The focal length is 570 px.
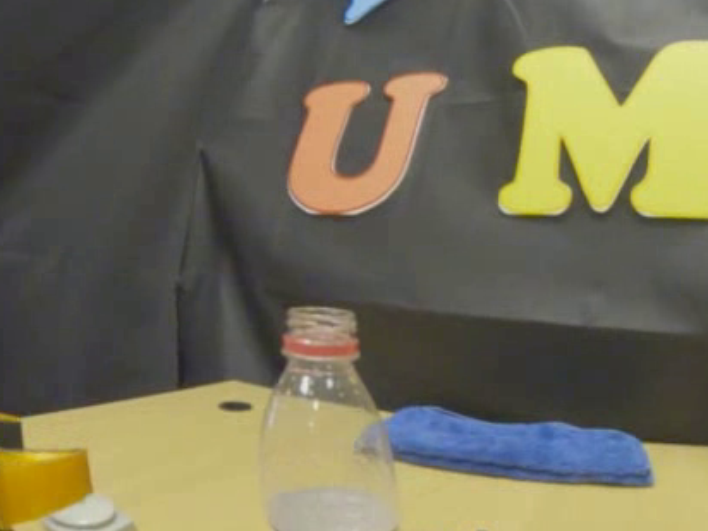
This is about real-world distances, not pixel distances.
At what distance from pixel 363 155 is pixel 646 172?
1.680 feet

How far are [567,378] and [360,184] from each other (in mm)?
535

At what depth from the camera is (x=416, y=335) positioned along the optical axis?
904mm

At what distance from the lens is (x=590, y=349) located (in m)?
0.730

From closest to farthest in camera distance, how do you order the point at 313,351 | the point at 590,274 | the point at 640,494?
the point at 313,351, the point at 640,494, the point at 590,274

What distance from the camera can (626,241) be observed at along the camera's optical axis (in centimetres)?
72.4

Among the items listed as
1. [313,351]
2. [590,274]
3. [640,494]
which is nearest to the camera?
[313,351]

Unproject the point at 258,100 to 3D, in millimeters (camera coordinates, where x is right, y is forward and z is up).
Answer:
(-260, 1290, 428)

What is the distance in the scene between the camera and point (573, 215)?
78.2 cm

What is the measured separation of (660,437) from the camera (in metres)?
0.654

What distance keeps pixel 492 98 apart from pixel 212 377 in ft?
2.718

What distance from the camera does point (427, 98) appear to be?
3.229ft

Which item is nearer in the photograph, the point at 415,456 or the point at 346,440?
the point at 346,440

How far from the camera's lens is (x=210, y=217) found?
1.251 meters

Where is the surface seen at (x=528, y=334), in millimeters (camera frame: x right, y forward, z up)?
(254, 789, -112)

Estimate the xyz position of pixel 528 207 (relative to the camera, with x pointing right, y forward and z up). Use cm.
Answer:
(26.0, 82.9, 10.3)

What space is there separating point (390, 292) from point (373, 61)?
535mm

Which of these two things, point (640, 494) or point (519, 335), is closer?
point (640, 494)

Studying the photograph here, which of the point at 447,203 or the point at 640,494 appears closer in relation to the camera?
the point at 640,494

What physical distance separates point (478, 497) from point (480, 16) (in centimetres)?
91.1

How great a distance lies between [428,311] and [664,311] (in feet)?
1.211

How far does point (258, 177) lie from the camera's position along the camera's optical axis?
120.1cm

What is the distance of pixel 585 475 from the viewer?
53.6 centimetres
